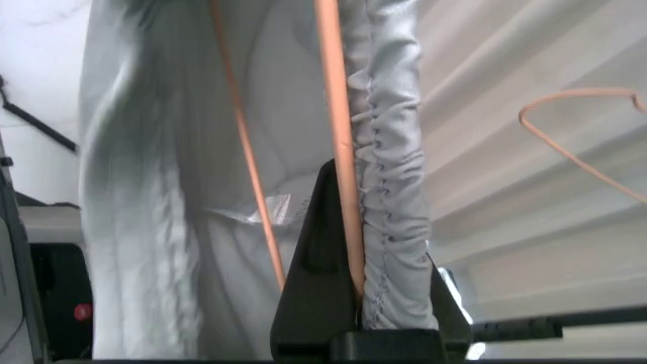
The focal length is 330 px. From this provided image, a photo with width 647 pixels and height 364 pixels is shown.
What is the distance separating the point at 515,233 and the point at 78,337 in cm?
124.3

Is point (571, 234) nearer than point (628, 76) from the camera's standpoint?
No

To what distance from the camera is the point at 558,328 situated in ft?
1.543

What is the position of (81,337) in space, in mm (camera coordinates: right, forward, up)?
(-420, 574, -278)

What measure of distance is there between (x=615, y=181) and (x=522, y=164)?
0.799ft

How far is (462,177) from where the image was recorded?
4.220 ft

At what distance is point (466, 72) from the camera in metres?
1.182

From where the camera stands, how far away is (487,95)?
45.18 inches

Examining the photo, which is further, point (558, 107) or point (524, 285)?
point (524, 285)

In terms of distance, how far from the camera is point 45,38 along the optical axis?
3.342 ft

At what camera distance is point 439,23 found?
1.222 metres

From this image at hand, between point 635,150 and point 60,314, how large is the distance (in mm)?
1371

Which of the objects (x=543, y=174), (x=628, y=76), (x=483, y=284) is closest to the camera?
(x=628, y=76)

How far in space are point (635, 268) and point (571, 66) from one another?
61.3 centimetres

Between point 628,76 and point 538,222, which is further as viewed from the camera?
point 538,222

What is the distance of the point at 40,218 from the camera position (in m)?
0.621

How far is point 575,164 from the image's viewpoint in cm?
95.0

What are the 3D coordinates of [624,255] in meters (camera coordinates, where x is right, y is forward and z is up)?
(0.896, 0.935, -0.218)

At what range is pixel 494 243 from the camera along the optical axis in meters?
1.180

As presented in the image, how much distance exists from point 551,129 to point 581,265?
0.444m

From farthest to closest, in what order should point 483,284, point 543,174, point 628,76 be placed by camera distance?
1. point 483,284
2. point 543,174
3. point 628,76

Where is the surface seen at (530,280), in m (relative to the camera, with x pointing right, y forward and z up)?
(0.764, 1.157, -0.358)

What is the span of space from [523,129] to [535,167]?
131 mm
